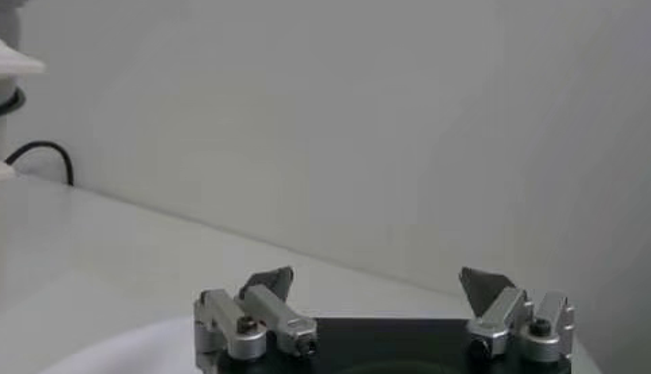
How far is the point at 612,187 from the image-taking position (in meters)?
0.451

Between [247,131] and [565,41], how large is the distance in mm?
354

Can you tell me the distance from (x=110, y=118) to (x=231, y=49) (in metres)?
0.176

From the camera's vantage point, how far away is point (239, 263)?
0.485m

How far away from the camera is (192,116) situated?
526mm

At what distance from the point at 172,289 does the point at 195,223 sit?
0.151 metres

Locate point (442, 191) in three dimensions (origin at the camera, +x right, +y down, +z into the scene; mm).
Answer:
(131, 4, 489)

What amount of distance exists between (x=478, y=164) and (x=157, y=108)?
0.377 meters

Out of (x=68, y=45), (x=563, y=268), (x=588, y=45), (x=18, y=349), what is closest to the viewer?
(x=18, y=349)

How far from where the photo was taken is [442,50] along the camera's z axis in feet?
1.479

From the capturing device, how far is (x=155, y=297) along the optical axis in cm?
39.8

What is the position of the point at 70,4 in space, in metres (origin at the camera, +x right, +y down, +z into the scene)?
(-0.296, -0.213, 0.528)

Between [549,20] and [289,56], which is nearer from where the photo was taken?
[549,20]

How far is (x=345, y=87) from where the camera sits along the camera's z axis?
0.481m

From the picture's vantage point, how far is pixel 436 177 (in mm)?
486

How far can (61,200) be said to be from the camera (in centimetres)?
53.4

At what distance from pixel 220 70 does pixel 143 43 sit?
97mm

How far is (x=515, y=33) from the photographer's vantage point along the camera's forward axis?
43.2 cm

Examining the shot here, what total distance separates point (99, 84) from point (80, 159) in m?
0.099

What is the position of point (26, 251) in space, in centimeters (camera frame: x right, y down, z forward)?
(-27.1, 5.9, 42.2)

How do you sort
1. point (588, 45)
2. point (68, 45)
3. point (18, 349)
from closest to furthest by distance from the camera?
point (18, 349), point (588, 45), point (68, 45)

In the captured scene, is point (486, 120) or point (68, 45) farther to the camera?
point (68, 45)

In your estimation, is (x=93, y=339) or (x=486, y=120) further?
(x=486, y=120)
